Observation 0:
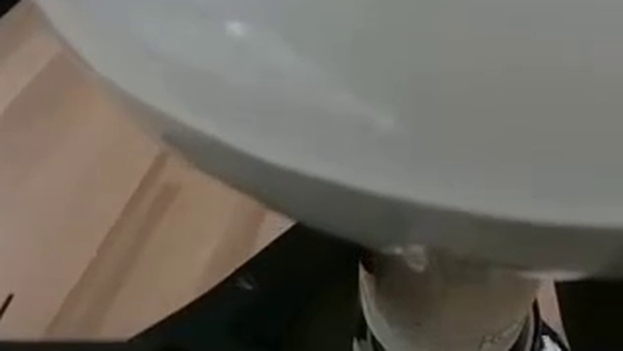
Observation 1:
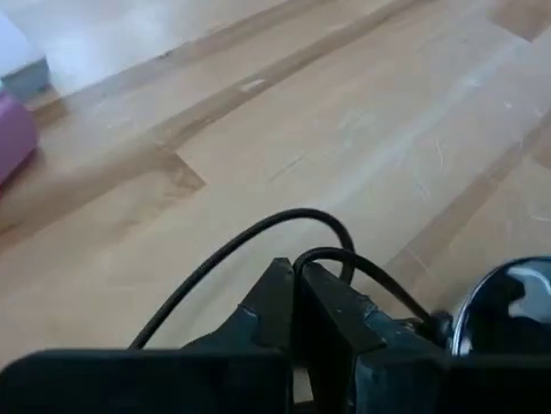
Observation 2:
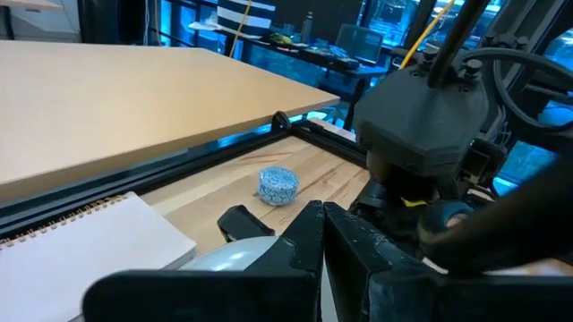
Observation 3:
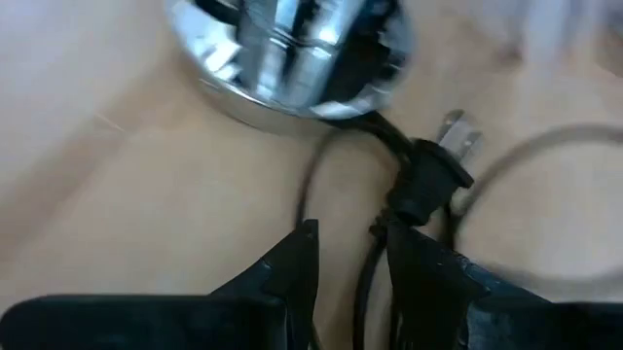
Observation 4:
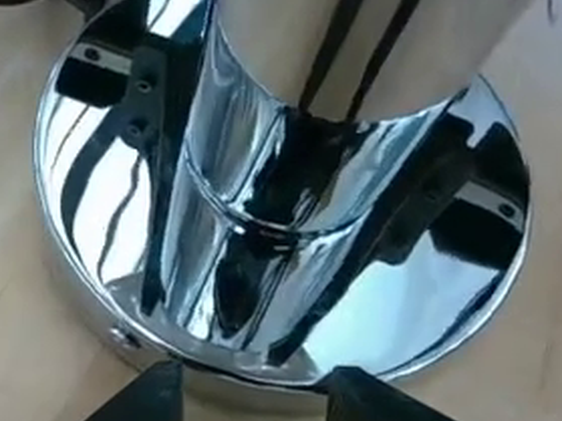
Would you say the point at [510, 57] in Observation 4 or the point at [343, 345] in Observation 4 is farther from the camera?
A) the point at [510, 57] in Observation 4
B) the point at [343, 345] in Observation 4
A) the point at [510, 57] in Observation 4
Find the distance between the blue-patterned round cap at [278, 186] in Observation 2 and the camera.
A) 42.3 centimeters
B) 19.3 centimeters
A) 42.3 centimeters
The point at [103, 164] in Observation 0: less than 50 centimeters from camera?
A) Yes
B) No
A) Yes
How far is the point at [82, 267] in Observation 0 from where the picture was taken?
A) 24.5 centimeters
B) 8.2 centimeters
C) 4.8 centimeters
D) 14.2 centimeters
A) 24.5 centimeters
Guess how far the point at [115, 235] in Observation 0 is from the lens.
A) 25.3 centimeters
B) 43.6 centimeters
A) 25.3 centimeters
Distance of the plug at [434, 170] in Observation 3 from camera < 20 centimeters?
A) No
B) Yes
B) Yes
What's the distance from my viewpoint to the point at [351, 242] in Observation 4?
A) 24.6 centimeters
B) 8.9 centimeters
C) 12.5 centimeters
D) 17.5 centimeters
C) 12.5 centimeters
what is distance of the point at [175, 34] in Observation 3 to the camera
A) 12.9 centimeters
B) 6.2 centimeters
A) 12.9 centimeters
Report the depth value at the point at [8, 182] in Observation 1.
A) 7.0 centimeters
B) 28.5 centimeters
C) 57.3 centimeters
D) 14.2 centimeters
D) 14.2 centimeters
